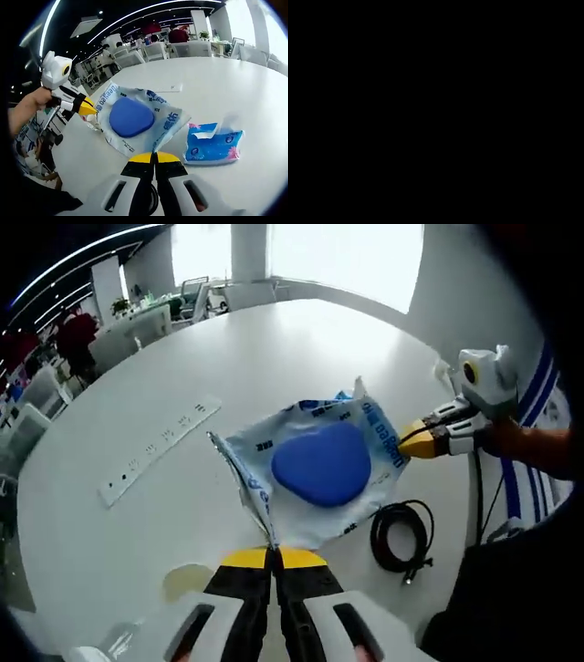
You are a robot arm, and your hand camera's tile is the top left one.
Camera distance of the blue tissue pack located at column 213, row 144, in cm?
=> 16.5cm
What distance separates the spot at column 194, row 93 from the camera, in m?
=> 0.356m
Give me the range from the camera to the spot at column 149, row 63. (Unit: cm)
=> 93.3cm
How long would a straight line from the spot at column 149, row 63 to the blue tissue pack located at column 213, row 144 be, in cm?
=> 97.2cm
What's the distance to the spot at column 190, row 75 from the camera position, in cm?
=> 48.3cm
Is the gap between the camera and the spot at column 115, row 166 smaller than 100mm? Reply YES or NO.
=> NO
